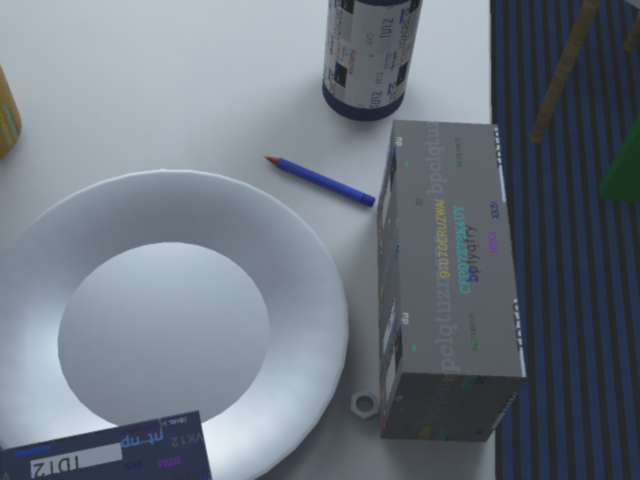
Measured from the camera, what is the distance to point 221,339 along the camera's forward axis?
1.732 ft

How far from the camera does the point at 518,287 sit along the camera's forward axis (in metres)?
1.633

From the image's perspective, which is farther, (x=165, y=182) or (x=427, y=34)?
(x=427, y=34)

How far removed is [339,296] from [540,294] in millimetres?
1172

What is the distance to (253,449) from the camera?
1.577 ft

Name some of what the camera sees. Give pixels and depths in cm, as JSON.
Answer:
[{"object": "pen", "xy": [322, 181], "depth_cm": 59.2}, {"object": "box", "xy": [446, 285], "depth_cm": 44.9}]

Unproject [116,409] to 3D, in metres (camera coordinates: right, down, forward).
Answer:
(-0.119, 0.099, 0.501)

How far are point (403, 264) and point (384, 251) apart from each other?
7.2 centimetres

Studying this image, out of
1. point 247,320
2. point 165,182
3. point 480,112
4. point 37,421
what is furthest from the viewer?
point 480,112

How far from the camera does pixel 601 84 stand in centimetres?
192.3

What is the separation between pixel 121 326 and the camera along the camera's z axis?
0.529 meters

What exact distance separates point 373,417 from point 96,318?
182 millimetres

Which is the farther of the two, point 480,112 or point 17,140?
point 480,112

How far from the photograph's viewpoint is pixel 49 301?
532mm

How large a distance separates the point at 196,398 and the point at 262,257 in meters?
0.102

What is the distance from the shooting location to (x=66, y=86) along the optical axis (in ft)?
2.085

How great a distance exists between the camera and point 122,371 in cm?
51.4

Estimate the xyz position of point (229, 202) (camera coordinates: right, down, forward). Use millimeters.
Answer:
(-60, -25, 569)
